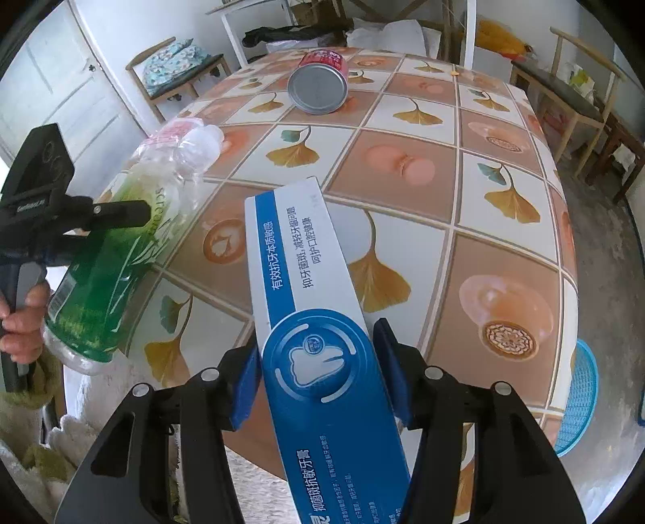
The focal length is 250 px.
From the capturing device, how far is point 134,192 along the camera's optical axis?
138mm

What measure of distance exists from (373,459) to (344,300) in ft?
0.215

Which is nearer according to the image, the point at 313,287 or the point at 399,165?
the point at 313,287

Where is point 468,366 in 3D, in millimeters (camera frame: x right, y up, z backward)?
(78, -53, -107)

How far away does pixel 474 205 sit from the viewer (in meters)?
0.152

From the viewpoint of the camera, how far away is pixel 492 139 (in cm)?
18.5

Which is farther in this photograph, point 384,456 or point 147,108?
point 147,108

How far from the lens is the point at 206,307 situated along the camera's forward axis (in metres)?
0.151

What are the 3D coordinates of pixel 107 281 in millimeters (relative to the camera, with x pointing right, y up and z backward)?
(-144, -10, -122)

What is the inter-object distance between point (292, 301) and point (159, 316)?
12.2 centimetres

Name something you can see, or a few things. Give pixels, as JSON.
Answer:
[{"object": "blue plastic basket", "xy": [577, 395]}]

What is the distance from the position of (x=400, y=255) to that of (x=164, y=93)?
146.5cm

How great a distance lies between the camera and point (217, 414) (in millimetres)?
63

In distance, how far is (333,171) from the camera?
190mm

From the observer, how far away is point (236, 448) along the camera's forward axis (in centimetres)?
10.8

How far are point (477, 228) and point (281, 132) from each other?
210mm

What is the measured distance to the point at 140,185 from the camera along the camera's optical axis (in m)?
0.140

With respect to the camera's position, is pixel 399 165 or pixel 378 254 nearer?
pixel 378 254
